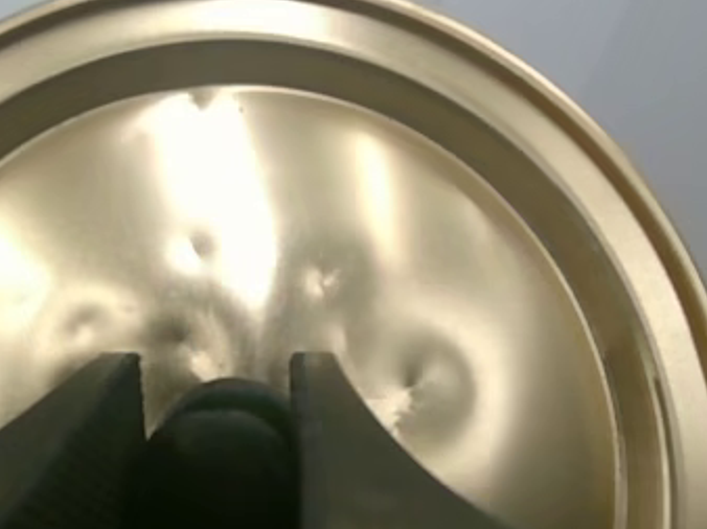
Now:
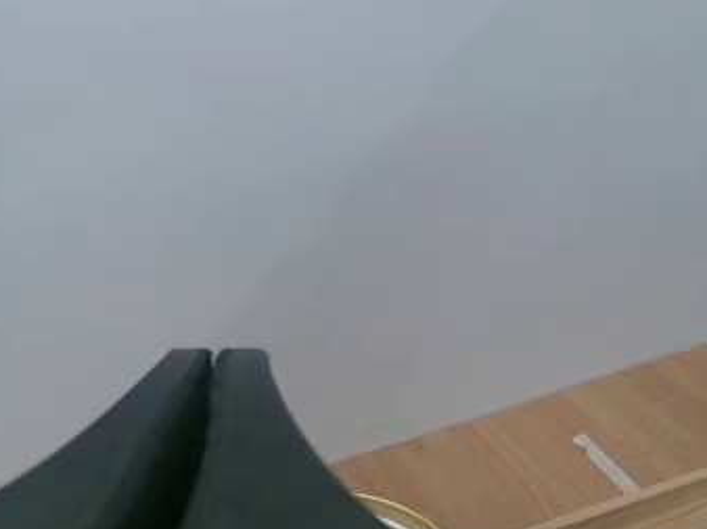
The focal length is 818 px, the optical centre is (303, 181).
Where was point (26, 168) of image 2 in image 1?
hidden
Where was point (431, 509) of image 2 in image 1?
out of view
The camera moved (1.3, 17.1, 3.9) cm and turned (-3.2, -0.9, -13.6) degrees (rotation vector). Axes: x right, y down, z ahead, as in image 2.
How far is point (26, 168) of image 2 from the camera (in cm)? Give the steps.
Match in image 1: hidden, so can't triangulate
Estimated depth ≈ 50.6 cm
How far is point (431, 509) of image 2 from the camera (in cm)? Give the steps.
Match in image 1: out of view, so can't triangulate
Estimated depth ≈ 56.1 cm
